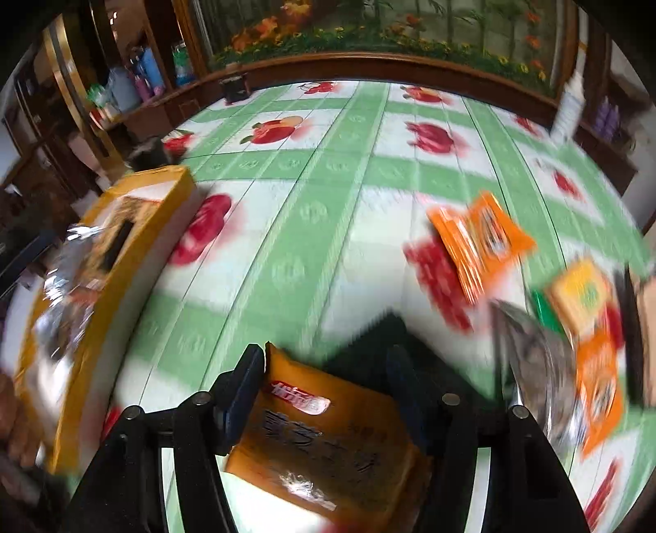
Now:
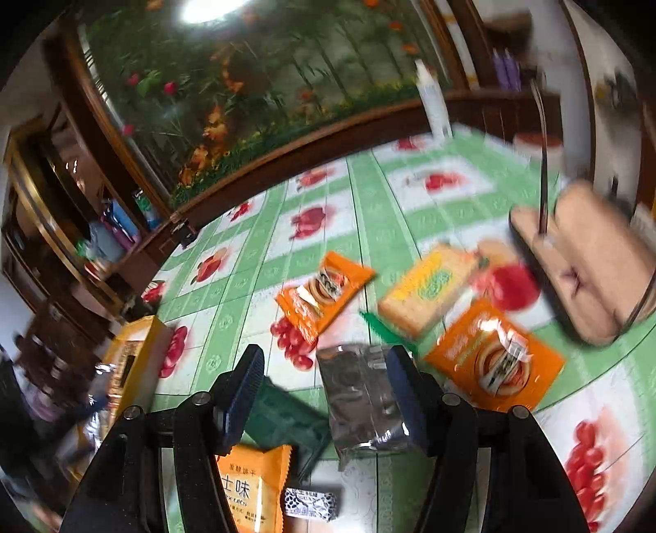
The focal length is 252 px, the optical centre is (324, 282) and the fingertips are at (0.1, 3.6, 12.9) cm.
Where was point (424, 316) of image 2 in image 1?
[582, 323]
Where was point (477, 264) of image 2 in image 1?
[609, 295]
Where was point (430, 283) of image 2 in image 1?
[586, 292]
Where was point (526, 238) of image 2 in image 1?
[635, 298]
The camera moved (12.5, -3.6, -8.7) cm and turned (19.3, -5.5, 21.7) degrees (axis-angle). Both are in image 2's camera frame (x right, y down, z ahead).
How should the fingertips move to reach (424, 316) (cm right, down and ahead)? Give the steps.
In image 1: (582, 323)
Lens distortion: too large to triangulate
Depth by eye ≈ 16.9 cm
Right of the camera ≈ 7.2 cm
Down from the camera ≈ 2.4 cm
Offset = (right, down, depth) - fingertips = (7.2, 2.4, 16.9) - (0.1, 3.6, 12.9) = (7.1, -1.2, 4.0) cm
Would closing now pinch that exact spot? no
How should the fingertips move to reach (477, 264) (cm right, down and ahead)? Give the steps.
In image 1: (609, 295)
Lens distortion: too large to triangulate
Depth by eye ≈ 17.5 cm
Right of the camera ≈ 12.3 cm
Down from the camera ≈ -1.5 cm
Offset = (right, down, depth) - fingertips = (12.3, -1.5, 17.5) - (0.1, 3.6, 12.9) = (12.2, -5.1, 4.6) cm
Would closing now pinch that exact spot? no
